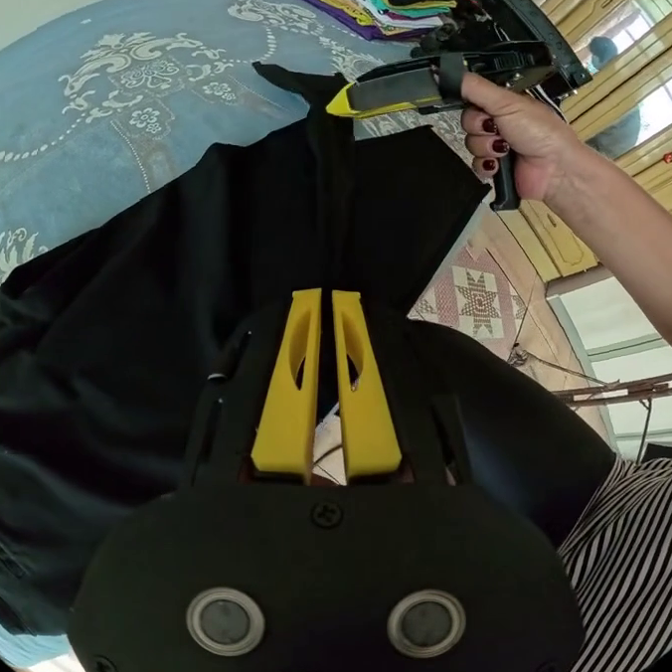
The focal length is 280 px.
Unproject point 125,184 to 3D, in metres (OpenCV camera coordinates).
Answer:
(-0.197, -0.135, 0.188)

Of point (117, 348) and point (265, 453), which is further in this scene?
point (117, 348)

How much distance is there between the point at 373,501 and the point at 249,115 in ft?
1.19

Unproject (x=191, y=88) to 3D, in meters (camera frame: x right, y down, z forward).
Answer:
(-0.178, -0.296, 0.224)

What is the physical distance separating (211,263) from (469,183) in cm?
39.0

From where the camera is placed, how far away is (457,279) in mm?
1004

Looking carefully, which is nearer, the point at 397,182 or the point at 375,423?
the point at 375,423

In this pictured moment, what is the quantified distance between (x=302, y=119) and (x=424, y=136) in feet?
0.66

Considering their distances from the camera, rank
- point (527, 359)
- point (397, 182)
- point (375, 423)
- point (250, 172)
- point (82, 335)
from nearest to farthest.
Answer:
point (375, 423), point (82, 335), point (250, 172), point (397, 182), point (527, 359)

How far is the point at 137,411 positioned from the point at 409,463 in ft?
0.62

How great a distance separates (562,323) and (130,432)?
1943 millimetres

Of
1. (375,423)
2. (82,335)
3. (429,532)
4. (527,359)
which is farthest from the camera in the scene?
(527,359)

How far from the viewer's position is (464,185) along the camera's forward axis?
0.35 metres

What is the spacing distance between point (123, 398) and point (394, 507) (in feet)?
0.65

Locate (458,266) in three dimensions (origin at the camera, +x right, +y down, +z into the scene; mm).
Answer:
(492, -267, 1026)

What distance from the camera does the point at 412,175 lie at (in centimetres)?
31.3

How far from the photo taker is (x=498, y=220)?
4.090 ft

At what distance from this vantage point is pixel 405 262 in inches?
11.04

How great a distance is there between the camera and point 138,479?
0.512ft

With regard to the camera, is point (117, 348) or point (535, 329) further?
point (535, 329)

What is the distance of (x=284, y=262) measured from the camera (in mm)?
226

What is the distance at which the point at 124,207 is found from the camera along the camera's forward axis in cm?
18.7

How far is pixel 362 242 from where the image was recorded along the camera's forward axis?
264 millimetres
